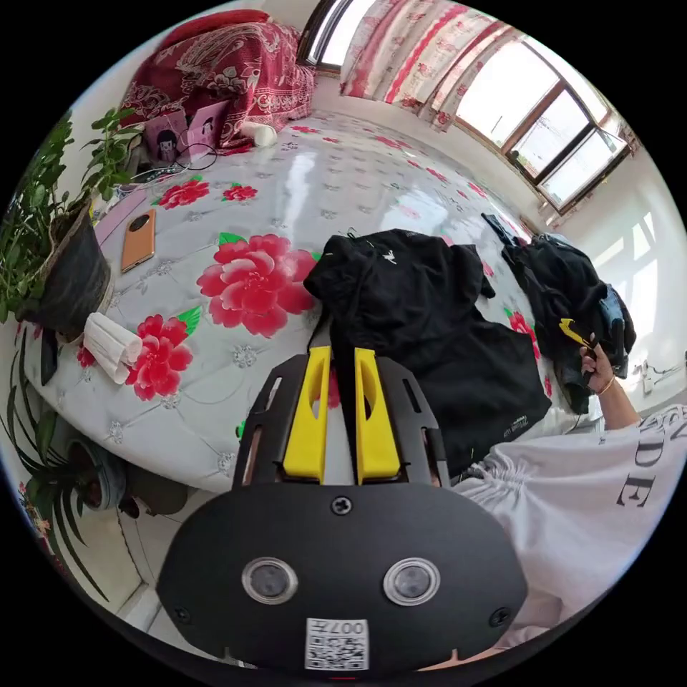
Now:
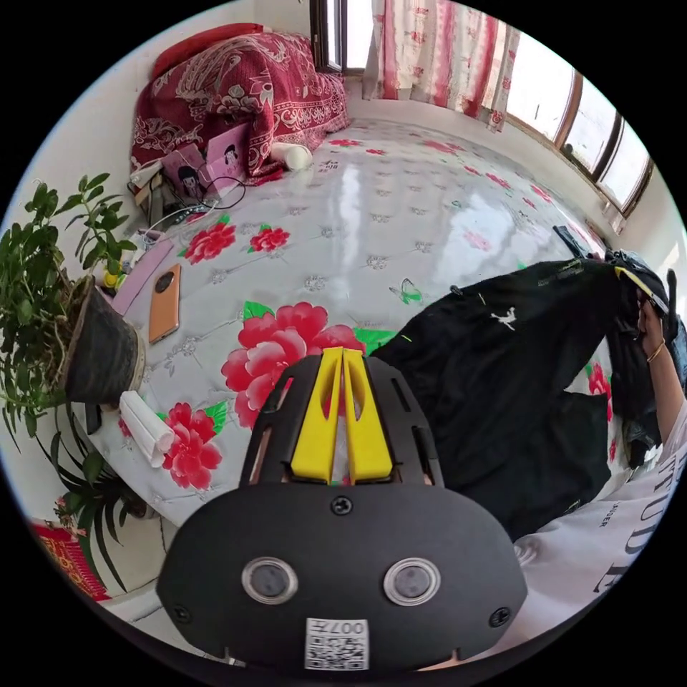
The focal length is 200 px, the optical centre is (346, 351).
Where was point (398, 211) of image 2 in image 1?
[346, 185]
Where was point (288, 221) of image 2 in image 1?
[255, 182]
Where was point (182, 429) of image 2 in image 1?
[152, 339]
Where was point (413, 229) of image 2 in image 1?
[357, 197]
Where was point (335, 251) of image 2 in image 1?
[295, 205]
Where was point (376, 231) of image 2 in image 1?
[328, 195]
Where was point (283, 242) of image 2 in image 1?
[252, 196]
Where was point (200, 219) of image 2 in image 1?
[173, 177]
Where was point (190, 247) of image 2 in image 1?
[164, 197]
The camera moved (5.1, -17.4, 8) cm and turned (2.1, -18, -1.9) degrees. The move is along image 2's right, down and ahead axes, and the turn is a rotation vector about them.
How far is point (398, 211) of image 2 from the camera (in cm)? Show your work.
In image 1: (346, 185)
Lens distortion: too large to triangulate
Estimated depth ~ 51.7 cm
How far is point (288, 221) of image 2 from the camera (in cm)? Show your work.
In image 1: (255, 182)
Lens distortion: too large to triangulate
Estimated depth ~ 48.3 cm
